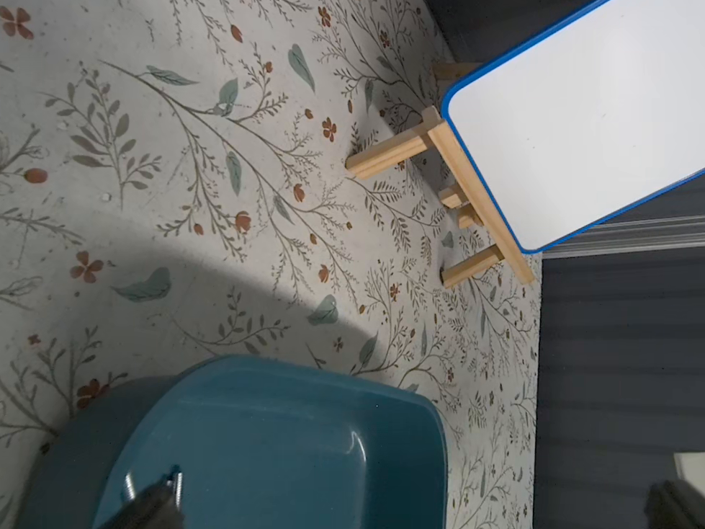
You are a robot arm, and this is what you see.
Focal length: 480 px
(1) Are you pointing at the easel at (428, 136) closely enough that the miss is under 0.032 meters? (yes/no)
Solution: Yes.
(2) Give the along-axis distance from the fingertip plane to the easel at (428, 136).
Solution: 28.3 centimeters.
